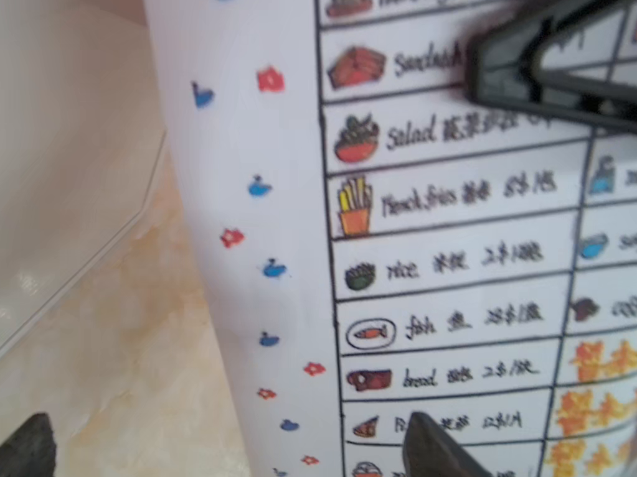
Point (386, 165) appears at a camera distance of 11.3 cm.
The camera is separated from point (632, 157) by 11.8 cm.
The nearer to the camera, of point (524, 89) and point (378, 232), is point (524, 89).
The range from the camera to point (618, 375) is 16.2 cm.
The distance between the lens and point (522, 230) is 12.7 cm.
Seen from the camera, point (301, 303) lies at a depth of 13.7 cm.
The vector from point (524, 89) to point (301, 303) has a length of 8.0 cm.
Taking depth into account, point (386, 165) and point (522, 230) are 4.2 cm apart.
